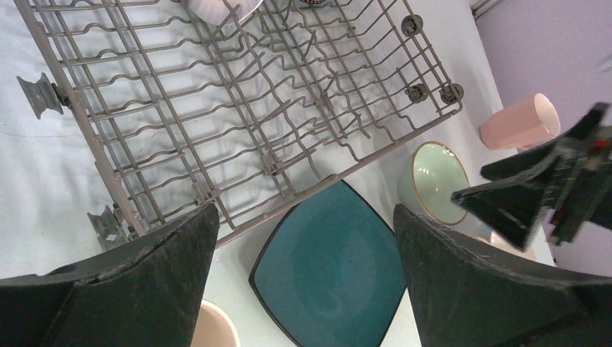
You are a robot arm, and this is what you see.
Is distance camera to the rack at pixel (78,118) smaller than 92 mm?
No

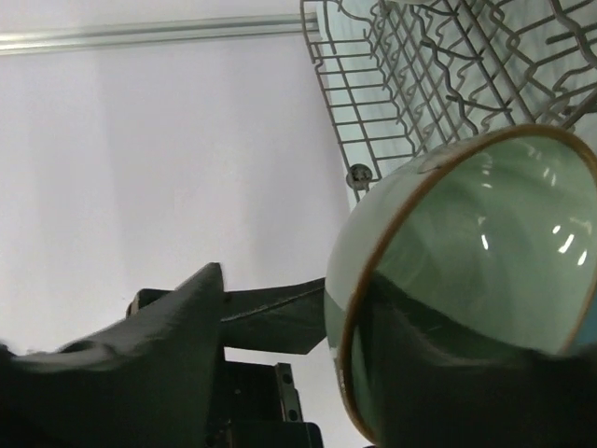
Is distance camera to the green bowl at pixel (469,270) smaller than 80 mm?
No

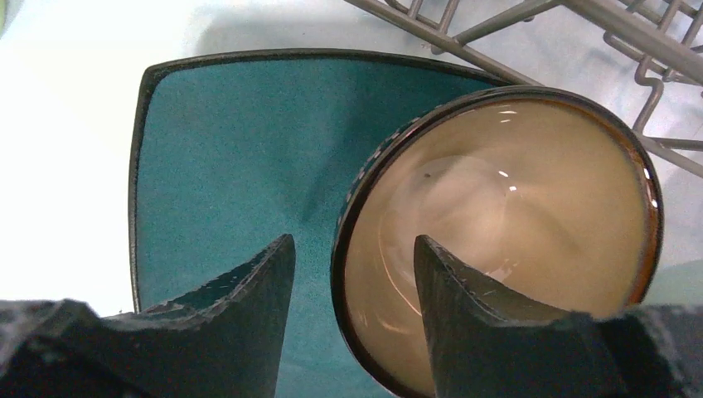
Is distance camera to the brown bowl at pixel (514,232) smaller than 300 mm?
Yes

